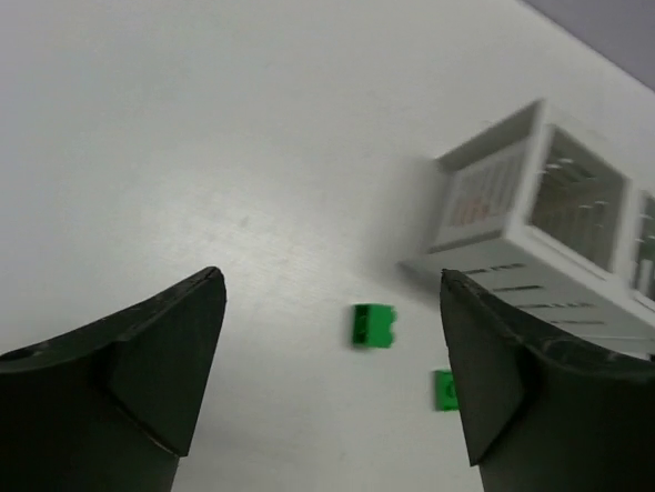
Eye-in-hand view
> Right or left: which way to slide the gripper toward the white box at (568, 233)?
right
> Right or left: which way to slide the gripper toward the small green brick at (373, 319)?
right
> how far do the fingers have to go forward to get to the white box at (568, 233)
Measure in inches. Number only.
4.9
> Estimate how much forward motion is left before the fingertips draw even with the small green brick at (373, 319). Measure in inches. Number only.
2.8
